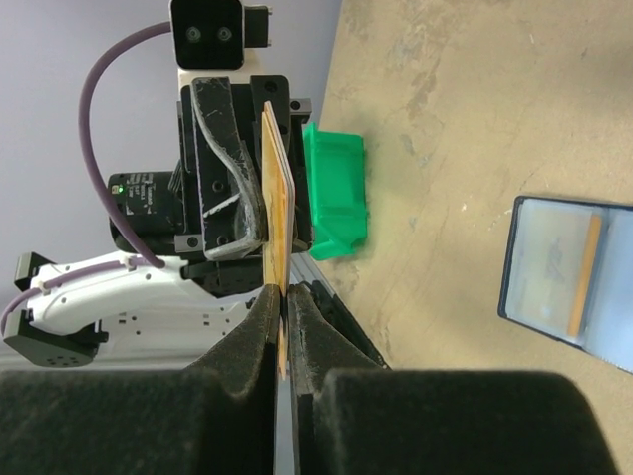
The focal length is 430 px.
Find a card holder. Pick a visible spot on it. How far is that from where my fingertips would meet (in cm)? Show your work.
Where the fingertips would meet: at (284, 289), depth ≈ 15.0 cm
Card holder: at (602, 280), depth ≈ 28.2 cm
Ahead = object depth - fingertip depth = 28.2 - 15.0 = 13.2 cm
Right of the fingertips ≈ 20.8 cm
Down from the fingertips ≈ 0.8 cm
Total distance = √(ahead² + right² + down²) = √(13.2² + 20.8² + 0.8²) = 24.6 cm
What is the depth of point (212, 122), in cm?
22.0
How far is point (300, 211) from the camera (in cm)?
24.7
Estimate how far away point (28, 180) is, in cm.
72.5
